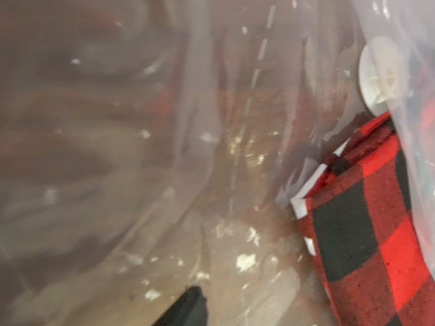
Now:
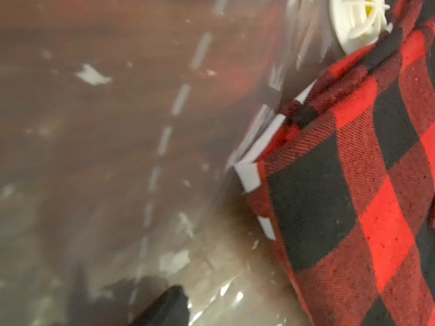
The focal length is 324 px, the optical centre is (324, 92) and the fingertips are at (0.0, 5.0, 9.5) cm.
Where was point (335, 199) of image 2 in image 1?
[361, 229]
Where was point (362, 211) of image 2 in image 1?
[383, 241]
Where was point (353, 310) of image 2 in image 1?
[373, 320]
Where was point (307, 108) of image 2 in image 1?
[342, 160]
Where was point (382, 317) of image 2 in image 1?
out of view
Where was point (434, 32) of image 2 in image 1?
out of view
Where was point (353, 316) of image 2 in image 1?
[373, 325]
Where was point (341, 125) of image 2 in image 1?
[367, 174]
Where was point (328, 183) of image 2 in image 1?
[356, 217]
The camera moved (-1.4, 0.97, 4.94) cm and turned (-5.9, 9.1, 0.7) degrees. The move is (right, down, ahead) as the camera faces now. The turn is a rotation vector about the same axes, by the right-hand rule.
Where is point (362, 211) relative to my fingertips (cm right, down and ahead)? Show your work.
In image 1: (383, 241)
Lens distortion: small
Corrected for the turn = (383, 241) rotated by (5.9, -9.1, -0.7) degrees = (331, 200)
Shift in x = 331 - 362 = -31 px
Pixels from centre = 331 - 324 = 7 px
Depth = (focal length * move right - pixels from centre * move ahead) / shift = (324 * (-1.4) - 7 * 4.94) / (-31) = (-453.6 - 34.58) / (-31) = -488.18 / (-31) = 15.7 cm
Right of the camera ~ 1.9 cm
Down from the camera ~ 5.4 cm
Offset = (right, down, depth) - fingertips = (1.9, 5.4, 15.7) - (0.0, 5.0, 9.5) = (1.9, 0.4, 6.2) cm
Is that point where the fingertips would close? no
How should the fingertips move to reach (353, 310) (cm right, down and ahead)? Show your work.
In image 1: (373, 320)
Lens distortion: small, but non-square pixels can throw off triangulation
Depth ~ 13.9 cm
Right of the camera ~ 1.3 cm
Down from the camera ~ 8.7 cm
Offset = (right, down, depth) - fingertips = (1.3, 8.7, 13.9) - (0.0, 5.0, 9.5) = (1.3, 3.7, 4.4) cm
Is that point where the fingertips would close? no
